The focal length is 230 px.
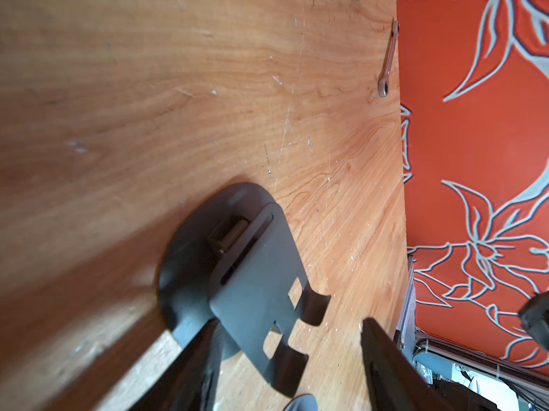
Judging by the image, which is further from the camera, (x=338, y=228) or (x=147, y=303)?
(x=338, y=228)

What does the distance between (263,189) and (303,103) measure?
7.3cm

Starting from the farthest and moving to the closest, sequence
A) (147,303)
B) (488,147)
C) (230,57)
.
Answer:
(488,147), (230,57), (147,303)

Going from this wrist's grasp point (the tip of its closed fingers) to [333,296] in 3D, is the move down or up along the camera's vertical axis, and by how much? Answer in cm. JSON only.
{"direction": "down", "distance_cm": 3.5}

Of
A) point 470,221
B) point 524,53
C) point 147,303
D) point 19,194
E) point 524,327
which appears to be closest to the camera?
point 19,194

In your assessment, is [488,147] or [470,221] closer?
[488,147]

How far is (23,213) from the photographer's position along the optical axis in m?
0.068

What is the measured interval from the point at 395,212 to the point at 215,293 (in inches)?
15.95

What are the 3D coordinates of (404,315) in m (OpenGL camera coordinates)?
(0.308, -0.244, -0.530)

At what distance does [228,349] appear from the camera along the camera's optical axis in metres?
0.125

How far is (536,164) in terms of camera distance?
38.8cm

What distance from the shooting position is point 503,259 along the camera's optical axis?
487 mm

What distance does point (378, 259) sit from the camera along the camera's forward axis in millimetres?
345

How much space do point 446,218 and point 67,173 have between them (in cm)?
65.5

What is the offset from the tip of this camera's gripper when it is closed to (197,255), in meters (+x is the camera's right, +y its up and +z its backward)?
(-0.041, 0.027, -0.011)

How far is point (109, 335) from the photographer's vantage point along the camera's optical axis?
85 mm

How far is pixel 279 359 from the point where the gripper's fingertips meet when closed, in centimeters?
4.8

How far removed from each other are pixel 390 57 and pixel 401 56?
170 millimetres

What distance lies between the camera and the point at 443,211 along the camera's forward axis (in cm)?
52.1

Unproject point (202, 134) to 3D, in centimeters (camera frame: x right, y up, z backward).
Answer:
(-3.2, 3.1, -10.8)

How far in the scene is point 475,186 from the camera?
461 millimetres

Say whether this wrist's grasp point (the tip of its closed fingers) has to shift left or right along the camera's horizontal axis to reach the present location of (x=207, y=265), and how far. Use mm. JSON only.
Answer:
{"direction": "left", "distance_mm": 38}

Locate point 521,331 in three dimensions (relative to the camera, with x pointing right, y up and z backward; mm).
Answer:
(607, -290, -530)

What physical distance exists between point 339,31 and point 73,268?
0.804 ft

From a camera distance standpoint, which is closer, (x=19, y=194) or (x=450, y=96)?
(x=19, y=194)

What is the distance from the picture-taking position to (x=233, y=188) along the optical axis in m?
0.121

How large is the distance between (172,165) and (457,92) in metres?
0.539
